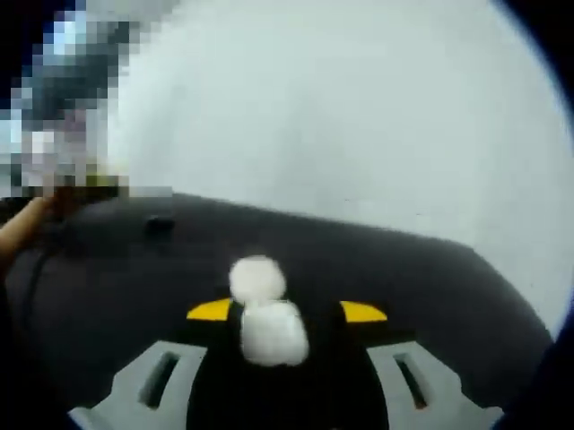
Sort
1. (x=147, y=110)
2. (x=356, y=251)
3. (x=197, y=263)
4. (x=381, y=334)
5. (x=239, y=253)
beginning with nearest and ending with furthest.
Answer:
(x=381, y=334) < (x=197, y=263) < (x=239, y=253) < (x=356, y=251) < (x=147, y=110)

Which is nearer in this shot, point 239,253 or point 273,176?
point 239,253

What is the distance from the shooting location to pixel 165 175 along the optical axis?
79.4 centimetres

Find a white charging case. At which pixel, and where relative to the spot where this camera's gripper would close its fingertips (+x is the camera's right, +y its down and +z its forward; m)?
[273,333], offset (-0.020, 0.019, -0.024)

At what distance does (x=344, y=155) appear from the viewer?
0.470 meters

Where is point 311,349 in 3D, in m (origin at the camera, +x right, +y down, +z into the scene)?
(0.017, 0.092, 0.107)

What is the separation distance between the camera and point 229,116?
59.1 cm

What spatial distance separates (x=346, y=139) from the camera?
0.458 m

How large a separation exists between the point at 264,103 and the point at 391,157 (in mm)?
417

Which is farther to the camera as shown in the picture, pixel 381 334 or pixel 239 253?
pixel 239 253

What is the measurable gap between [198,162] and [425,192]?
79.0 cm

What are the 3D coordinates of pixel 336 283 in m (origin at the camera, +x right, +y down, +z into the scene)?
(0.057, 0.076, 0.203)

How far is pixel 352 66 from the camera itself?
15.49 inches

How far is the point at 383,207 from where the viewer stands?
457 mm

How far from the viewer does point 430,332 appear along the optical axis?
110mm

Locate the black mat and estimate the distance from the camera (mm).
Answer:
(430, 296), 167 mm

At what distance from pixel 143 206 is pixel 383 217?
2.323 feet

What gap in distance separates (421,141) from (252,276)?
50.2 centimetres

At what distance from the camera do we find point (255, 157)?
0.579 meters
